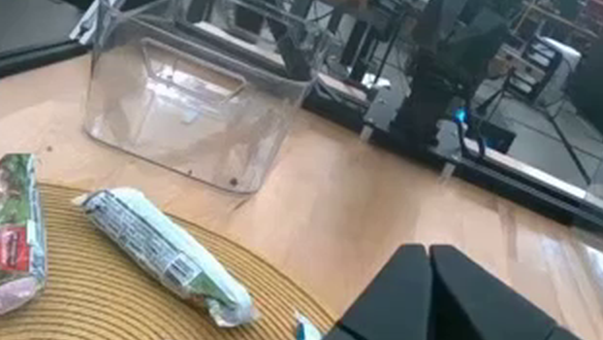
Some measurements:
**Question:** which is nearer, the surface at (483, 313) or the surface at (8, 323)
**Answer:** surface at (483, 313)

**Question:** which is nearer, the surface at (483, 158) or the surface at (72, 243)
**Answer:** surface at (72, 243)

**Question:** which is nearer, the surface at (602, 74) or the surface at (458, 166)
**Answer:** surface at (458, 166)

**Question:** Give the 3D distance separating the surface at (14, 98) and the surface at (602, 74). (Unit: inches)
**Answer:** 193.6

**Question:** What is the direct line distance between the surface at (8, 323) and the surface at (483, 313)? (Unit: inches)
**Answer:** 11.4

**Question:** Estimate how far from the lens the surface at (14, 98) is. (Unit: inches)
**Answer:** 21.0

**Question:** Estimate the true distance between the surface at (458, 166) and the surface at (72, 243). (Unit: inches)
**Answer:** 19.1

